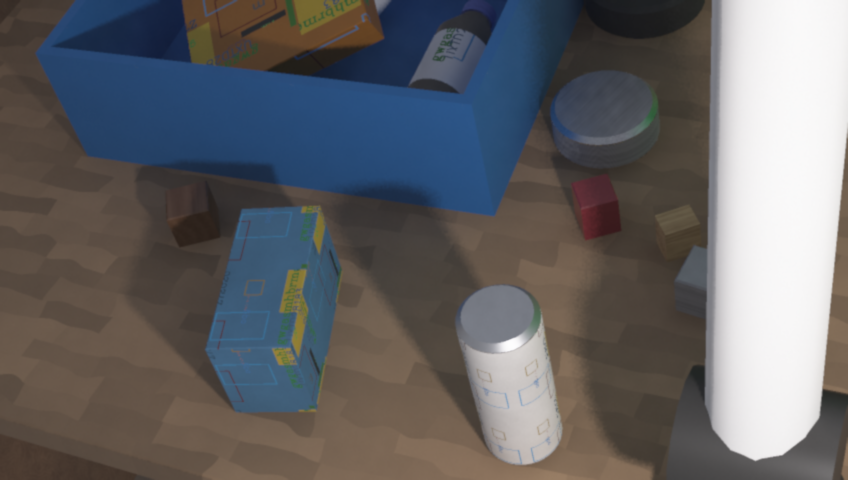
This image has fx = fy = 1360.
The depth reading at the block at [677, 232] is 98.3 centimetres.
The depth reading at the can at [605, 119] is 106.4 centimetres.
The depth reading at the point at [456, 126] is 100.0 centimetres.
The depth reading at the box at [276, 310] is 93.7 centimetres.
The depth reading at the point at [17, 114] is 125.5 centimetres.
